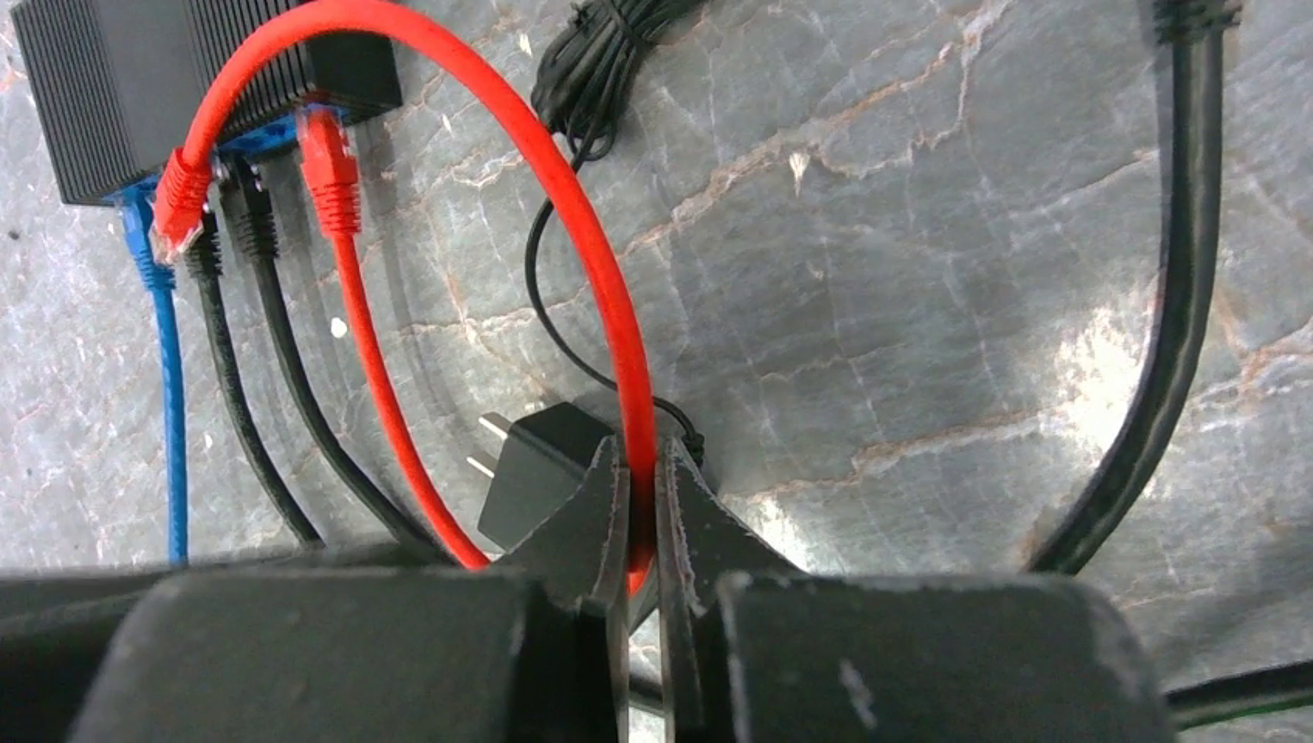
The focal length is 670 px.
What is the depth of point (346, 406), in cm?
22.5
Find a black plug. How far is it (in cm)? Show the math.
Position in the image: (553, 437)
Endpoints: (479, 528), (563, 402)
Size in the image = sqrt((563 - 479)**2 + (528 - 402)**2) = 151 px
Actual size ~ 3.9 cm
Distance from the camera = focal length * actual size / size in the image = 670 * 3.9 / 151 = 17.3 cm
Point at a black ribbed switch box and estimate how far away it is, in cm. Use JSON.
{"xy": [124, 58], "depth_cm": 20.1}
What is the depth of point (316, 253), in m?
0.217
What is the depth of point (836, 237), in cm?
14.3
